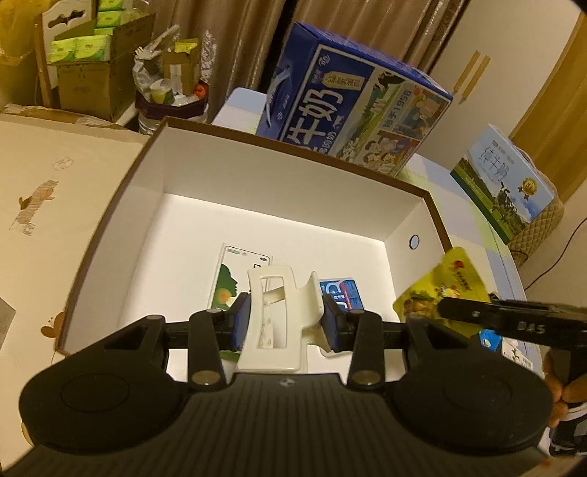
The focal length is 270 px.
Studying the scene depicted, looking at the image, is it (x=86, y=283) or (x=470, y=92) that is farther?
(x=470, y=92)

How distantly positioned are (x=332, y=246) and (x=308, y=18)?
1303mm

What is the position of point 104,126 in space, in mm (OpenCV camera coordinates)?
(-664, -384, 775)

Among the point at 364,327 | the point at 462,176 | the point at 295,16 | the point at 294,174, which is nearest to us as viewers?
the point at 364,327

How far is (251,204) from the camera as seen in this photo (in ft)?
1.167

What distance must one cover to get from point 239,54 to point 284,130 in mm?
1214

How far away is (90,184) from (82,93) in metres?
0.441

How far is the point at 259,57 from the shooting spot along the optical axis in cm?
123.2

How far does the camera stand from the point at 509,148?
1.690 ft

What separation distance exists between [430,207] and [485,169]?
46.8 centimetres

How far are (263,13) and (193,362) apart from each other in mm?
1522

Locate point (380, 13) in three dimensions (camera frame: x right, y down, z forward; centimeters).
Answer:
(48.0, -112.1, 100.8)

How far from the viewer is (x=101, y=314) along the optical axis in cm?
17.3

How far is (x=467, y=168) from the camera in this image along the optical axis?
64.2cm

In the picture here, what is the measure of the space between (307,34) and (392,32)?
1.236 meters

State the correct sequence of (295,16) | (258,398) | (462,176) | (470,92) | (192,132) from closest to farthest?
1. (258,398)
2. (192,132)
3. (462,176)
4. (470,92)
5. (295,16)

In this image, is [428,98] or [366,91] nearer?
[366,91]

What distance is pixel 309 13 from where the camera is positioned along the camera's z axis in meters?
1.048

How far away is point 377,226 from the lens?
0.388 m

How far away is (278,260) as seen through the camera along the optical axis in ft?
1.096

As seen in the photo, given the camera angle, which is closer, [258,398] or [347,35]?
[258,398]

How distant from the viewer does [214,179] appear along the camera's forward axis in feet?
1.051

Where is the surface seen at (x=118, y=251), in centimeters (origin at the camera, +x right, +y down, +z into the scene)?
(-14.4, 1.7, 20.2)
